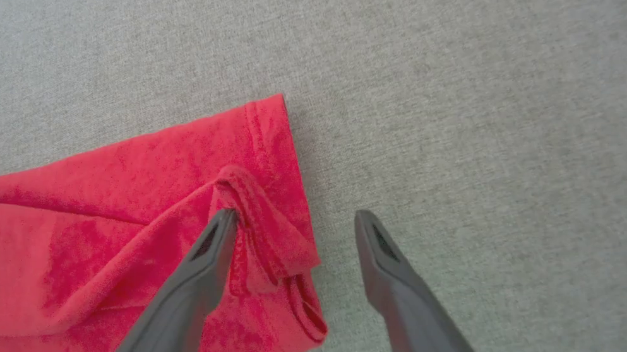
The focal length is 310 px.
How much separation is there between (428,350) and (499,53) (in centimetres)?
13.2

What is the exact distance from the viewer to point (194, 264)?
0.078m

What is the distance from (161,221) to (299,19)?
119 millimetres

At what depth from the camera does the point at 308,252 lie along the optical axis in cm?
11.8

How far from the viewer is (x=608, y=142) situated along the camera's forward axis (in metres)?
0.127

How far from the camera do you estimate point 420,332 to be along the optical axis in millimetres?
69

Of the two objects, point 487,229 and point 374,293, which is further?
point 487,229

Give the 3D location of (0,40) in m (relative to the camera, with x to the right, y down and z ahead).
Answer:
(-0.230, -0.100, 0.209)

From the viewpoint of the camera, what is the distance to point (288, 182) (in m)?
0.127

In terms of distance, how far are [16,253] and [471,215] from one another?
193 millimetres

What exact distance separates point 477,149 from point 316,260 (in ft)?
0.264

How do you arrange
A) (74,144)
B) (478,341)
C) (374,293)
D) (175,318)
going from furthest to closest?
(74,144) → (478,341) → (374,293) → (175,318)

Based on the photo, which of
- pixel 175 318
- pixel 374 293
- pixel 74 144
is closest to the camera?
pixel 175 318

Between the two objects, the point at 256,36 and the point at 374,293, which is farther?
the point at 256,36

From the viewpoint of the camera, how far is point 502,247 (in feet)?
0.409

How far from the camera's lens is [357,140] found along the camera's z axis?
139 millimetres

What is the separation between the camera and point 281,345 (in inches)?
4.71

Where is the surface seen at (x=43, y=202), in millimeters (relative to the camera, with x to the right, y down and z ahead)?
(-127, 12, 138)

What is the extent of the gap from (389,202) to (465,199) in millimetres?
30

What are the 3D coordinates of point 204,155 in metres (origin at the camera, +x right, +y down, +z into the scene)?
(-0.047, -0.009, 0.132)

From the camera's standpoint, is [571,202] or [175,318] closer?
[175,318]

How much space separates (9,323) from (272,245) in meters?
0.121

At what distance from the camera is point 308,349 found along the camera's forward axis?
0.119 metres
